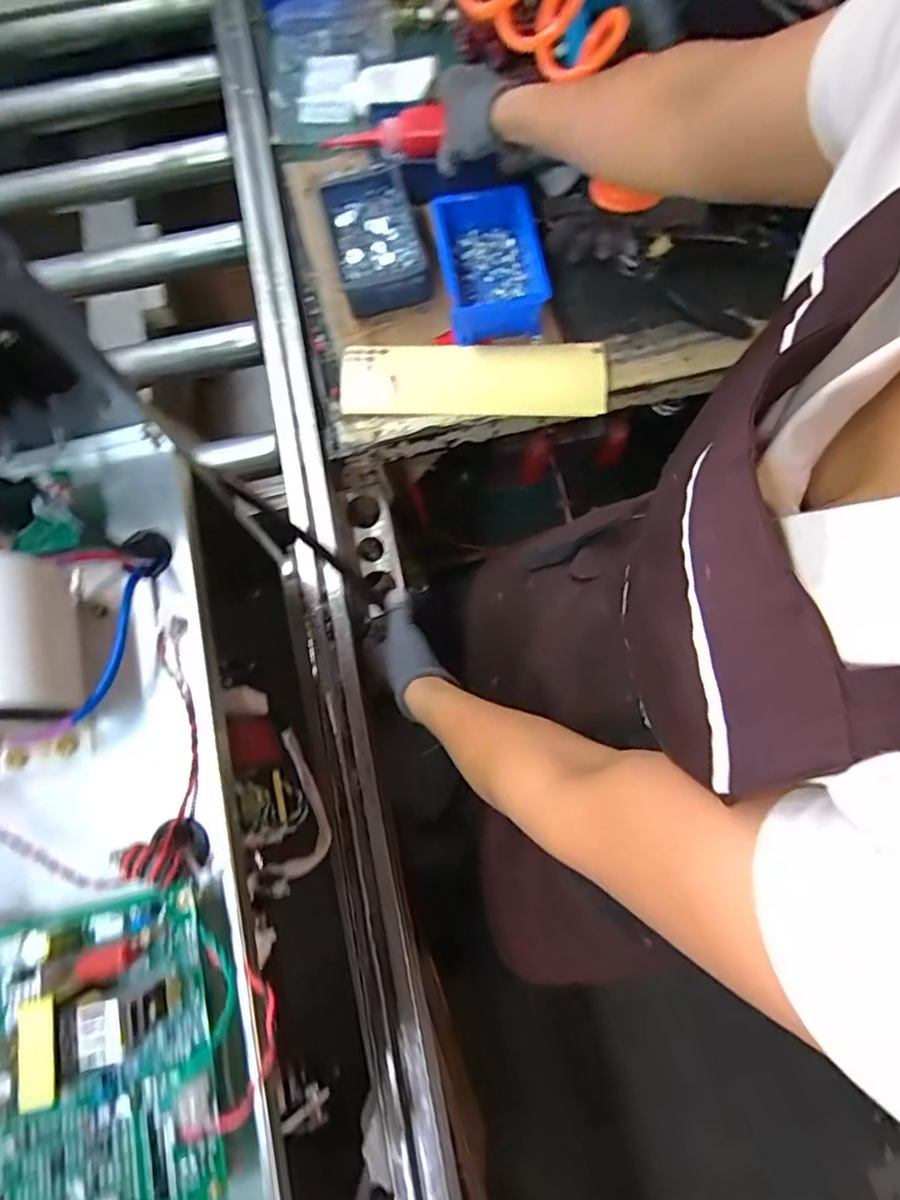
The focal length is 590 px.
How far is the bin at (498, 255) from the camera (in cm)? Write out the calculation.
Opposite edges: (478, 190), (507, 338)
Real size ≈ 15.9 cm
Size in pixels = √((507 - 478)² + (338 - 190)²) = 151 px
Distance from the camera = focal length × real size / size in pixels = 590 × 15.9 / 151 = 62.1 cm
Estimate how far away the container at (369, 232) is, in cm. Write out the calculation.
Opposite edges: (356, 173), (397, 311)
Real size ≈ 15.6 cm
Size in pixels = √((397 - 356)² + (311 - 173)²) = 144 px
Distance from the camera = focal length × real size / size in pixels = 590 × 15.6 / 144 = 63.9 cm
